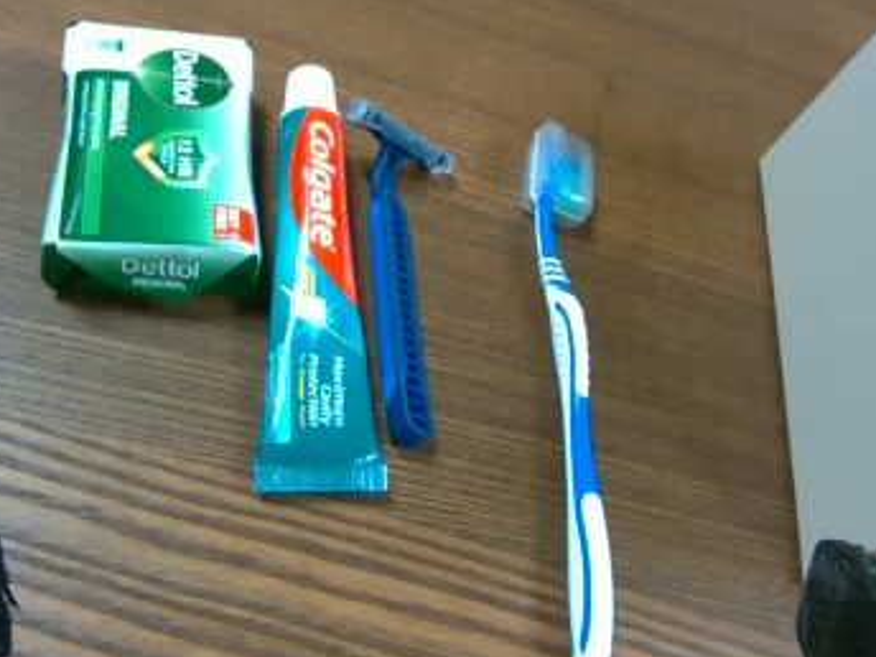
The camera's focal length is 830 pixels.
Q1. Is it false that the green-and-white Dettol soap pack sits left of the photo's centre?
[A] no [B] yes
A1. [A]

Q2. In a selfie-style mirrored version of this photo, is the green-and-white Dettol soap pack on the left side?
[A] yes [B] no
A2. [B]

